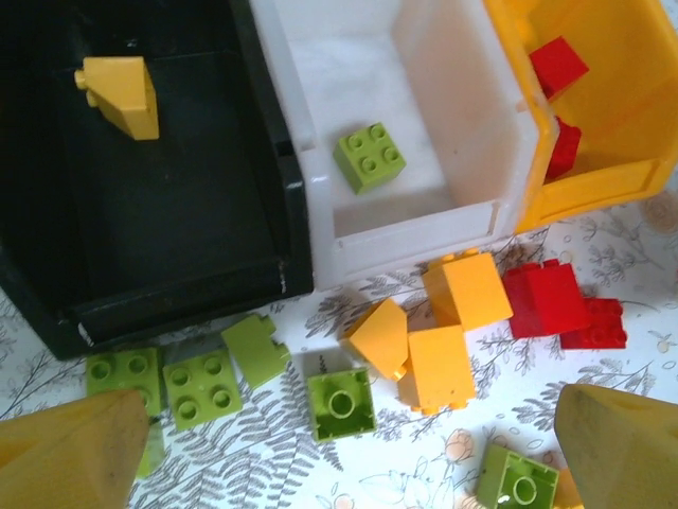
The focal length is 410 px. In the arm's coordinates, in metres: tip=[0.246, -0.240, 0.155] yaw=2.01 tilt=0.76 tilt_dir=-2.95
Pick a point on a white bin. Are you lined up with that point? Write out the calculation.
White bin: pixel (415, 66)
Spot straight below the gripper: (291, 387)
Error right in the image ≈ 0.076 m
Error up in the image ≈ 0.203 m
Image right, in the arm's axes = (cos(yaw), sin(yaw)) = (cos(2.01), sin(2.01)) = (-0.425, 0.905)
Image up, in the arm's axes = (-sin(yaw), cos(yaw)) = (-0.905, -0.425)
Move = error right × image right + error up × image up = 0.076 × (-0.425, 0.905) + 0.203 × (-0.905, -0.425) = (-0.216, -0.017) m
Target = tip + move = (0.246, -0.240) + (-0.216, -0.017) = (0.030, -0.257) m
Distance to move = √((-0.216)² + (-0.017)²) = 0.217 m
Lined up (within 0.02 m)? 0.217 ≥ 0.02, so no
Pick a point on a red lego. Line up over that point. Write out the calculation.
Red lego: pixel (558, 66)
Spot straight below the gripper: (291, 387)
Error right in the image ≈ 0.171 m
Error up in the image ≈ 0.204 m
Image right, in the arm's axes = (cos(yaw), sin(yaw)) = (cos(2.01), sin(2.01)) = (-0.425, 0.905)
Image up, in the arm's axes = (-sin(yaw), cos(yaw)) = (-0.905, -0.425)
Move = error right × image right + error up × image up = 0.171 × (-0.425, 0.905) + 0.204 × (-0.905, -0.425) = (-0.257, 0.068) m
Target = tip + move = (0.246, -0.240) + (-0.257, 0.068) = (-0.011, -0.172) m
Distance to move = √((-0.257)² + 0.068²) = 0.266 m
Lined up before the move (within 0.02 m)? 0.266 ≥ 0.02, so no
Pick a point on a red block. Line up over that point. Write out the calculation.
Red block: pixel (545, 296)
Spot straight below the gripper: (291, 387)
Error right in the image ≈ 0.140 m
Error up in the image ≈ 0.048 m
Image right, in the arm's axes = (cos(yaw), sin(yaw)) = (cos(2.01), sin(2.01)) = (-0.425, 0.905)
Image up, in the arm's axes = (-sin(yaw), cos(yaw)) = (-0.905, -0.425)
Move = error right × image right + error up × image up = 0.140 × (-0.425, 0.905) + 0.048 × (-0.905, -0.425) = (-0.103, 0.106) m
Target = tip + move = (0.246, -0.240) + (-0.103, 0.106) = (0.143, -0.134) m
Distance to move = √((-0.103)² + 0.106²) = 0.148 m
Lined up before the move (within 0.02 m)? 0.148 ≥ 0.02, so no
